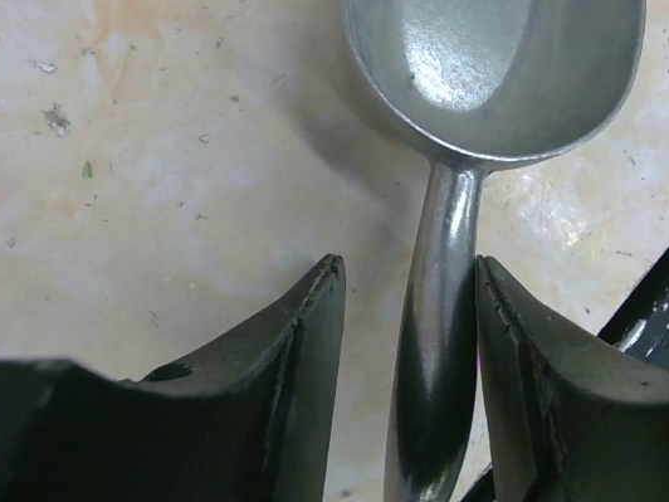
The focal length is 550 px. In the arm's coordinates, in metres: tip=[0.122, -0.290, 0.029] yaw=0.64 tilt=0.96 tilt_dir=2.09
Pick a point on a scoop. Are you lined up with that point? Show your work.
Scoop: pixel (494, 25)
Where the gripper would land if lowered straight down: (408, 270)
Gap right in the picture ~ 0.028 m
Gap up in the picture ~ 0.074 m
Picture right, in the arm's axes = (cos(yaw), sin(yaw)) = (cos(0.64), sin(0.64)) = (0.802, 0.597)
Picture up, in the arm's axes = (-sin(yaw), cos(yaw)) = (-0.597, 0.802)
Move = gap right * picture right + gap up * picture up = 0.028 * (0.802, 0.597) + 0.074 * (-0.597, 0.802) = (-0.022, 0.076) m
New position = tip + move = (0.122, -0.290) + (-0.022, 0.076) = (0.100, -0.214) m
Length of the move = sqrt((-0.022)**2 + 0.076**2) = 0.079 m
Lined up (within 0.02 m)? 0.079 >= 0.02, so no
